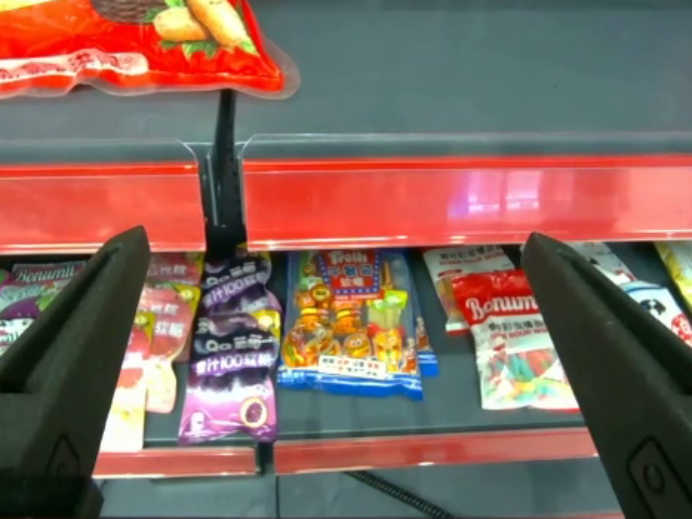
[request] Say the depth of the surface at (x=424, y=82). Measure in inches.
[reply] 9.8 inches
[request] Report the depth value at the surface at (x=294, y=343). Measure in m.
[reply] 0.460 meters
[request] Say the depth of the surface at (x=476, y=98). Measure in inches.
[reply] 9.6 inches
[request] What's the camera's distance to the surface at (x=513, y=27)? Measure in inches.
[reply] 11.3 inches
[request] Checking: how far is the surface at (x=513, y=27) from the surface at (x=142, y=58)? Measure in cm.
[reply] 20.6 centimeters
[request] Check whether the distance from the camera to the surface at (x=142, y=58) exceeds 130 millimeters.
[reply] Yes
